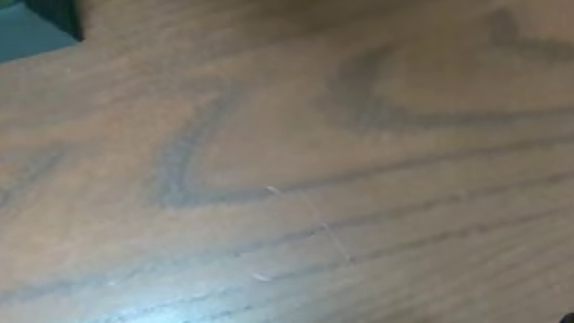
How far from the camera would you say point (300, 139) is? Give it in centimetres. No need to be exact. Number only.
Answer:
31
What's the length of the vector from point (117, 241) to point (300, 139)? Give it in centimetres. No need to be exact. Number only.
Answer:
10
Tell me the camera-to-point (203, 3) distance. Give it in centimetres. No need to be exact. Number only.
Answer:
30
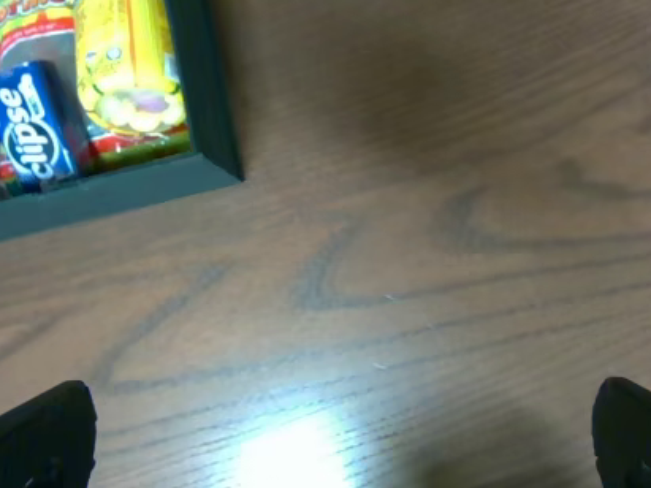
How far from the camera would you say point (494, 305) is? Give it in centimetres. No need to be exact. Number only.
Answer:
30
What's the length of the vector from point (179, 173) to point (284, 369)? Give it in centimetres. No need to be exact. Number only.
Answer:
13
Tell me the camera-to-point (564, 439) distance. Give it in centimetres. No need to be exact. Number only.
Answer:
29
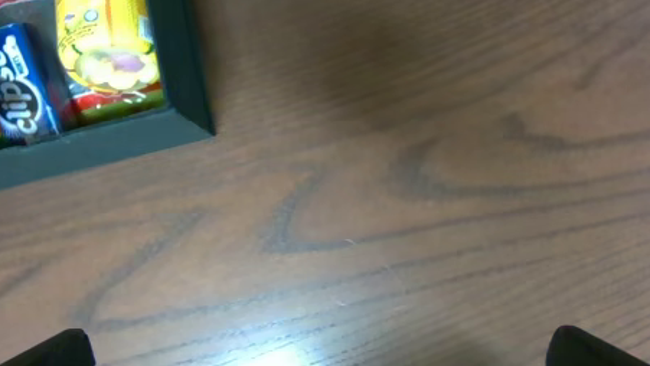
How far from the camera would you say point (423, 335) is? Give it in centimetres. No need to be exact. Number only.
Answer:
30
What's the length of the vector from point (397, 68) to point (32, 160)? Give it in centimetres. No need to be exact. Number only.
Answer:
23
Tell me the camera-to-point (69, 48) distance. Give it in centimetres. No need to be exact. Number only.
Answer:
24
